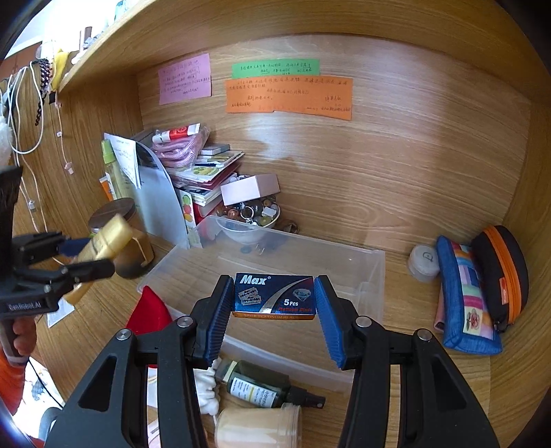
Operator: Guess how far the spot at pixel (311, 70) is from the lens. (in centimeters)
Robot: 23.6 centimeters
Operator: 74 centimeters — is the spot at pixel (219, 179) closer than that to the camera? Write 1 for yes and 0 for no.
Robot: 1
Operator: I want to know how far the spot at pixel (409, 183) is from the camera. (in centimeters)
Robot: 27.1 centimeters
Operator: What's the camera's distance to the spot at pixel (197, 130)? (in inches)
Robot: 12.5 inches
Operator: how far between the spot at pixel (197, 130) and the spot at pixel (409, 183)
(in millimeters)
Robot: 352 millimeters
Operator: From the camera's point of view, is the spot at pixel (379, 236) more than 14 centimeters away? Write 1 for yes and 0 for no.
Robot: 1
